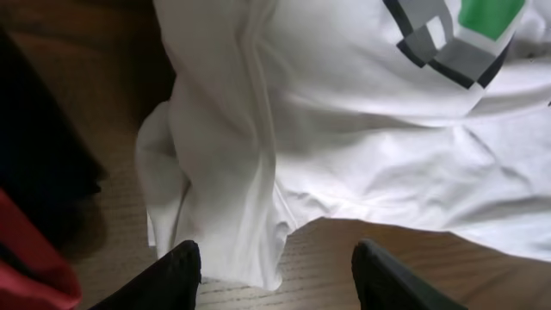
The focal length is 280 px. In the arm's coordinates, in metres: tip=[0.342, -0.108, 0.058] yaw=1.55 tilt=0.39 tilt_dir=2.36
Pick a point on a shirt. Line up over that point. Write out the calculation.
Shirt: pixel (233, 198)
Spot straight below the gripper: (246, 198)
Gap right in the image: about -0.007 m
Gap up in the image: about 0.001 m
Image right, in the arm's axes = (cos(yaw), sin(yaw)) = (cos(1.55), sin(1.55)) = (0.021, 1.000)
Image up, in the arm's axes = (-sin(yaw), cos(yaw)) = (-1.000, 0.021)
Move = gap right * image right + gap up * image up = -0.007 * (0.021, 1.000) + 0.001 * (-1.000, 0.021) = (-0.001, -0.007) m
Goal = tip + move = (0.342, -0.108) + (-0.001, -0.007) = (0.341, -0.115) m
Length of the move = sqrt((-0.001)^2 + (-0.007)^2) = 0.007 m
Already lined up (within 0.02 m)? 0.007 < 0.02, so yes
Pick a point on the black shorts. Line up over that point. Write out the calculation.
Black shorts: pixel (34, 129)
Spot straight below the gripper: (246, 198)
Gap right in the image: about -0.092 m
Gap up in the image: about 0.038 m
Image right, in the arm's axes = (cos(yaw), sin(yaw)) = (cos(1.55), sin(1.55)) = (0.021, 1.000)
Image up, in the arm's axes = (-sin(yaw), cos(yaw)) = (-1.000, 0.021)
Move = gap right * image right + gap up * image up = -0.092 * (0.021, 1.000) + 0.038 * (-1.000, 0.021) = (-0.040, -0.091) m
Goal = tip + move = (0.342, -0.108) + (-0.040, -0.091) = (0.302, -0.199) m
Length of the move = sqrt((-0.040)^2 + (-0.091)^2) = 0.099 m
Already lined up (within 0.02 m)? 0.099 >= 0.02, so no
